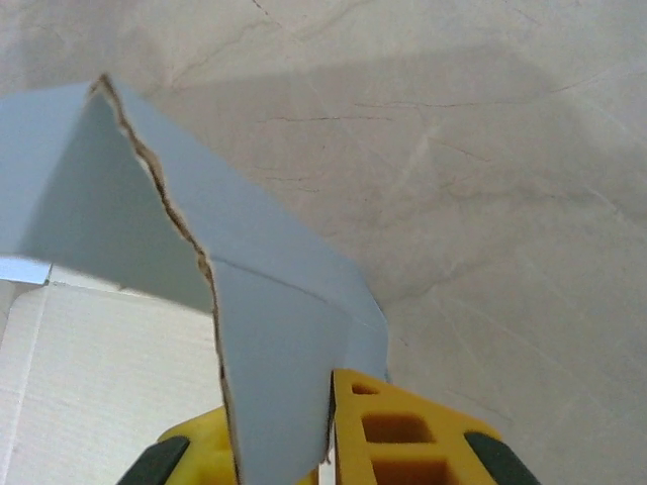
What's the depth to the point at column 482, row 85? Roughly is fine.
7 inches.
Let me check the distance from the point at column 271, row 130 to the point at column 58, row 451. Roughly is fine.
About 8 inches apart.
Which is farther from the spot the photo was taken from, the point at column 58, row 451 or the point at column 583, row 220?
Looks like the point at column 58, row 451.
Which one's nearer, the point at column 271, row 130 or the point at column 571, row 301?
The point at column 571, row 301 is closest.
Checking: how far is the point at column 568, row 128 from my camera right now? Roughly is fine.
Depth: 6 inches.
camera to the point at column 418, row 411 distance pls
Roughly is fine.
Roughly 3 inches from the viewpoint.
